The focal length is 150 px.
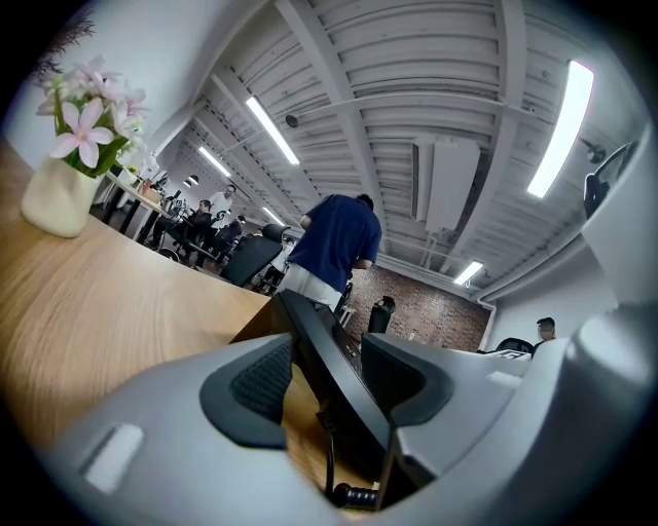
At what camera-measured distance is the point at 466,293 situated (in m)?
3.284

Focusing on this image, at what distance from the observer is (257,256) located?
1.095 meters

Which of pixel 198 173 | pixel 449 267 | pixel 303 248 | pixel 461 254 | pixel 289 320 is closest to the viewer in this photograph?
pixel 289 320

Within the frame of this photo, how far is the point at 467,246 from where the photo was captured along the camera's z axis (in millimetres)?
2557

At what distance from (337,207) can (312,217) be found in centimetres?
18.4

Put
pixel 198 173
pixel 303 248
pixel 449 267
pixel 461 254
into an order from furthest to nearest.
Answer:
pixel 198 173
pixel 449 267
pixel 461 254
pixel 303 248

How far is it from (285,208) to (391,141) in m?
4.035

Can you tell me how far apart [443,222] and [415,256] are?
204.4 cm

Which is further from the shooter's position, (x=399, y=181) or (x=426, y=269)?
(x=426, y=269)

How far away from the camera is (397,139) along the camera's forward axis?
165.2cm

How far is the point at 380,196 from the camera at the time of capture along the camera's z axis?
2833 millimetres

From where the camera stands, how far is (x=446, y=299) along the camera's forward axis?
3558 mm

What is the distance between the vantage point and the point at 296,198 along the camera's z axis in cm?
472.5

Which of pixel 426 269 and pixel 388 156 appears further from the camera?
pixel 426 269

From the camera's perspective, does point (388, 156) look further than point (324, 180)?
No

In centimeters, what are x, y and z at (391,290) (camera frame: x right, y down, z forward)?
(181.8, 85.6, 424.1)

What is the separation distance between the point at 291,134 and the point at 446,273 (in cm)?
494.5

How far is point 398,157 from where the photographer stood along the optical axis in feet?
6.294

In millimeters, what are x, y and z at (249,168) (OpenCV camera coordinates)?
(-2166, -2531, 3640)

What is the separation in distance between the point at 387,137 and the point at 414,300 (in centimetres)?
388.6

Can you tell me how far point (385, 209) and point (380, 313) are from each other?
2.424 meters

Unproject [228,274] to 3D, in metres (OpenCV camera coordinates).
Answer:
(-0.775, 0.111, 1.089)

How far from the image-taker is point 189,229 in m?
1.872
